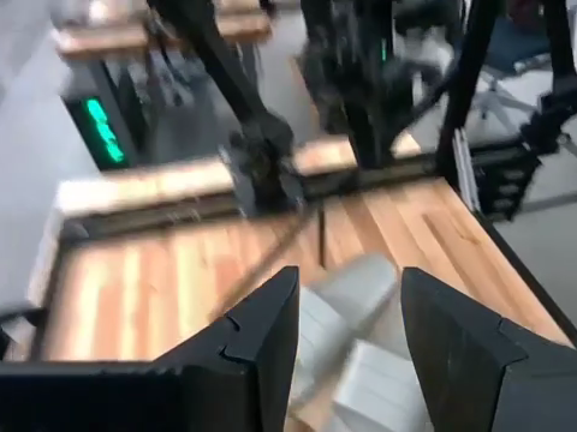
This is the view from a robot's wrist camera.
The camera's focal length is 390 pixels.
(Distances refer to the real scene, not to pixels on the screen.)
| point [404, 203] to point [537, 142] dist | 0.34 meters |
| point [129, 358] distance from viewpoint | 0.56 meters |
| distance between point [105, 65] and point [418, 285] | 1.91 meters |
| front-most of point [105, 65], point [404, 203] | Point [404, 203] |
| point [129, 358] → point [89, 126] length | 1.91 meters |
